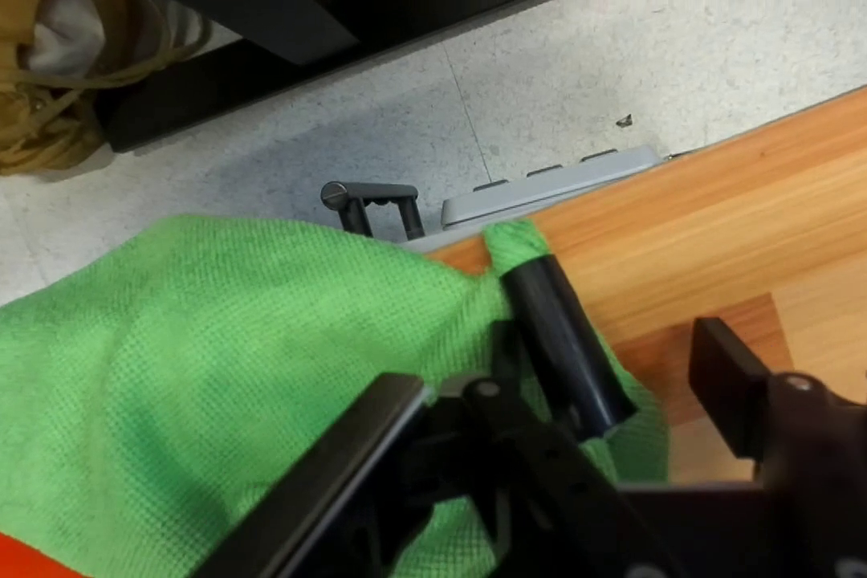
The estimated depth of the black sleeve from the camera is 16.8 cm.
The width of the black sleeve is 2.1 cm.
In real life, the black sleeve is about 5.4 cm long.
